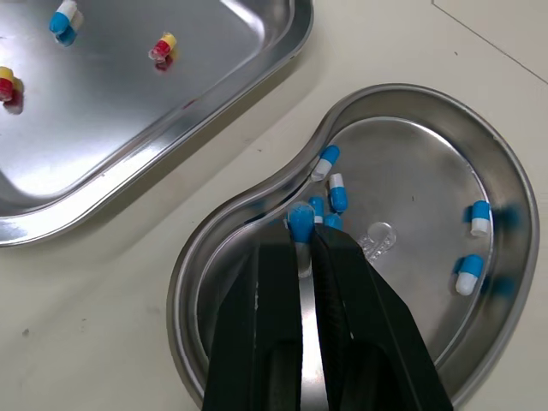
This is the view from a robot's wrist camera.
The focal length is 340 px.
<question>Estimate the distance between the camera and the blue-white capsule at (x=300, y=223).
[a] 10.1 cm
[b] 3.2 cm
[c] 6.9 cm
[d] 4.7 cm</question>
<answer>a</answer>
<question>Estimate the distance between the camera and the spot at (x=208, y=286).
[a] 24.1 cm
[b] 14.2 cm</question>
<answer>b</answer>
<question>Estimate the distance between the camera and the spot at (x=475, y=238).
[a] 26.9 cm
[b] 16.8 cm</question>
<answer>b</answer>
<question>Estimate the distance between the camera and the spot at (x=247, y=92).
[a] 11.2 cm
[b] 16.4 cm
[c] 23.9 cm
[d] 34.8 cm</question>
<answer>b</answer>
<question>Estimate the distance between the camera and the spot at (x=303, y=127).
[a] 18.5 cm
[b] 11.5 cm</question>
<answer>a</answer>
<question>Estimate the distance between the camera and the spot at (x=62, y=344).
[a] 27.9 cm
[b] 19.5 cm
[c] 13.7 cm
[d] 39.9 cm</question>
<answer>c</answer>
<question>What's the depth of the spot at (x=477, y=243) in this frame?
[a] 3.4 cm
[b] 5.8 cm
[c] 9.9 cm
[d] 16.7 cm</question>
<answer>d</answer>
